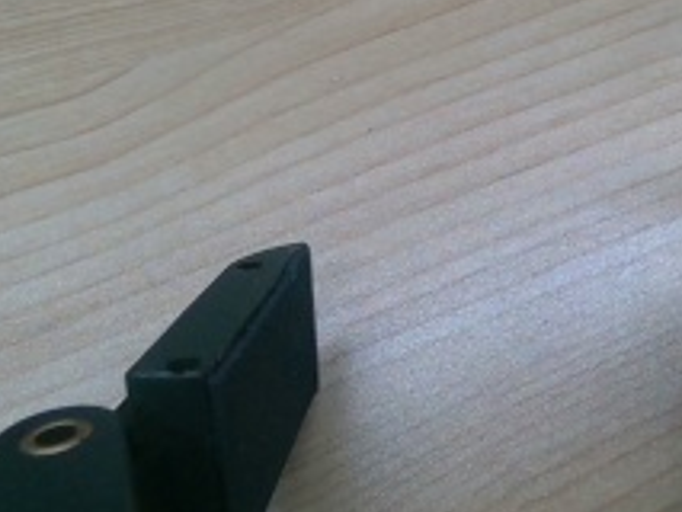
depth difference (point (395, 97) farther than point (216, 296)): 5.5 cm
